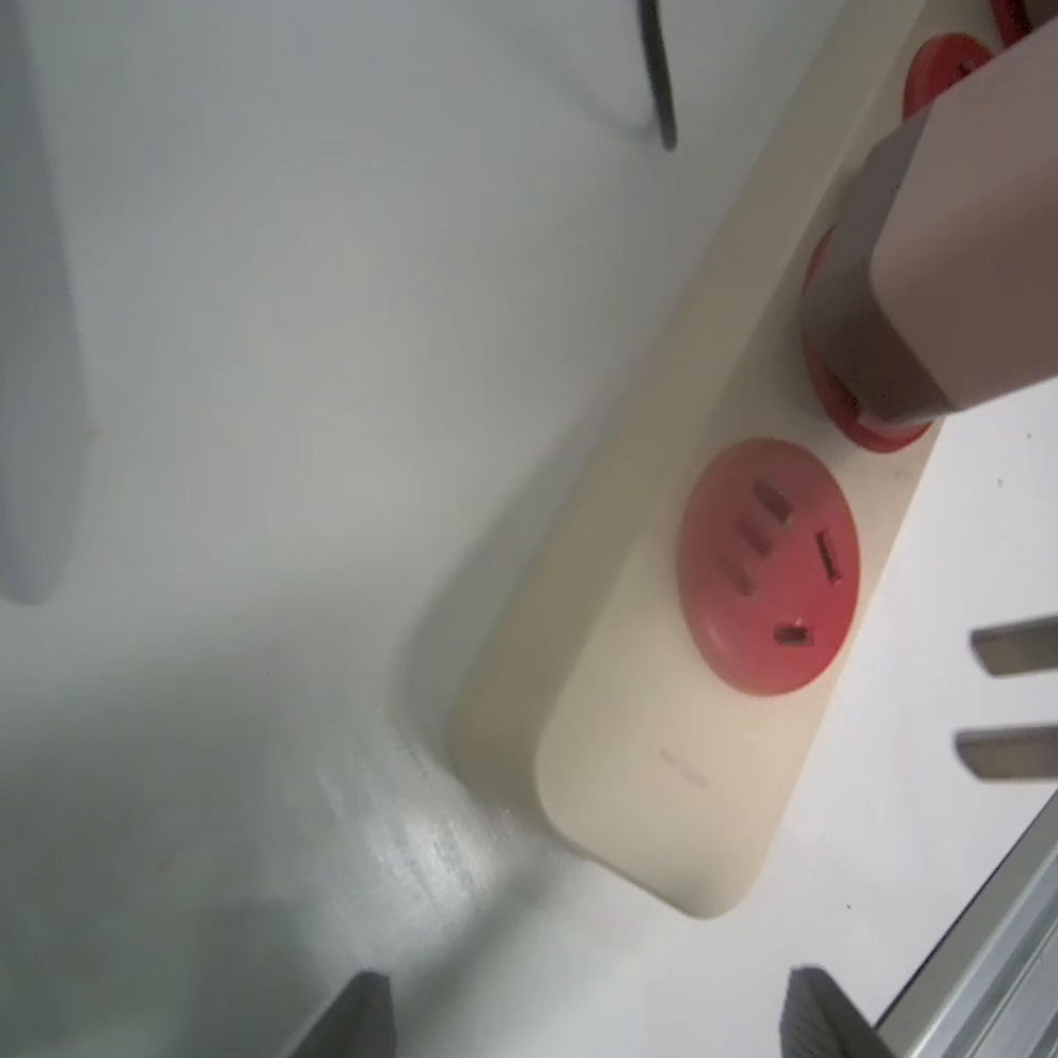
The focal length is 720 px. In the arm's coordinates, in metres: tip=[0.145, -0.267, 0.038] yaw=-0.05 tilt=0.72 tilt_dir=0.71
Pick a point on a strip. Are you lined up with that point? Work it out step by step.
Strip: at (648, 776)
Spot straight below the gripper: (495, 917)
Error right in the picture ≈ 0.010 m
Error up in the picture ≈ 0.027 m
Picture right, in the arm's axes = (cos(yaw), sin(yaw)) = (cos(-0.05), sin(-0.05)) = (0.999, -0.050)
Picture up, in the arm's axes = (-sin(yaw), cos(yaw)) = (0.050, 0.999)
Move = error right × picture right + error up × picture up = 0.010 × (0.999, -0.050) + 0.027 × (0.050, 0.999) = (0.011, 0.026) m
Target = tip + move = (0.145, -0.267) + (0.011, 0.026) = (0.156, -0.241) m
Length of the move = √(0.011² + 0.026²) = 0.028 m
Lined up (within 0.02 m)? 0.028 ≥ 0.02, so no
